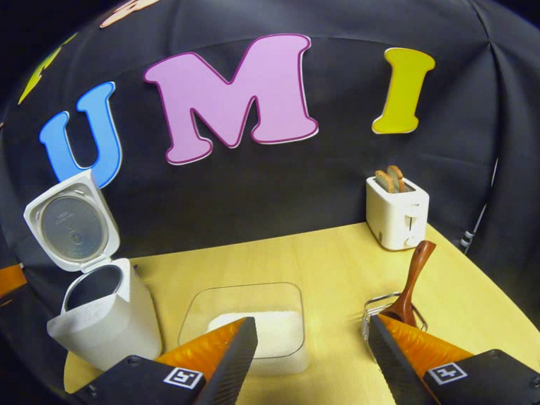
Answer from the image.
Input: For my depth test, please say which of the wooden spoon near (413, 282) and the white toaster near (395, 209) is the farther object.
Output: the white toaster
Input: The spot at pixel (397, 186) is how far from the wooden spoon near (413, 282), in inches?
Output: 15.1 in
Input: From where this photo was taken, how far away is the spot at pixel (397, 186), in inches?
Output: 22.1 in
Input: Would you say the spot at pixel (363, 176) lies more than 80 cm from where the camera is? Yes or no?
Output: no
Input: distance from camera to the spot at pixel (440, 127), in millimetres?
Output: 506 mm
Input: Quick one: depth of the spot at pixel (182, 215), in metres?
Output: 0.615 m
